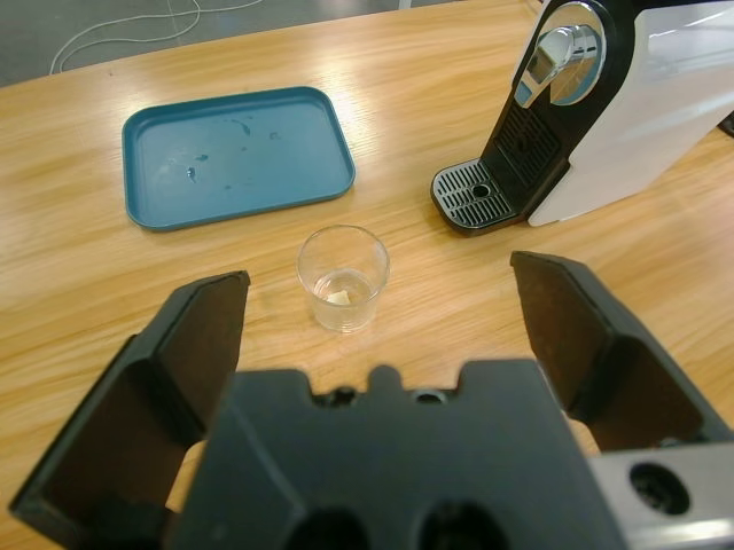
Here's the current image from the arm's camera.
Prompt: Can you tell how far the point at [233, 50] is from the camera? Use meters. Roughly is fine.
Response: 0.45 m

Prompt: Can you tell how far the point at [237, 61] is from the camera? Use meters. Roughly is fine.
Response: 0.45 m

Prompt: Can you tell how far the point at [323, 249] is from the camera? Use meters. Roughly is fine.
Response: 0.29 m

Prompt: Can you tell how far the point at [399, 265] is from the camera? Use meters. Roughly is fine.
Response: 0.36 m

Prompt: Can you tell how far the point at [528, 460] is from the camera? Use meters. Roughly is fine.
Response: 0.04 m

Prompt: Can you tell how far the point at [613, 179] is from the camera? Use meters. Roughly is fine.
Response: 0.35 m

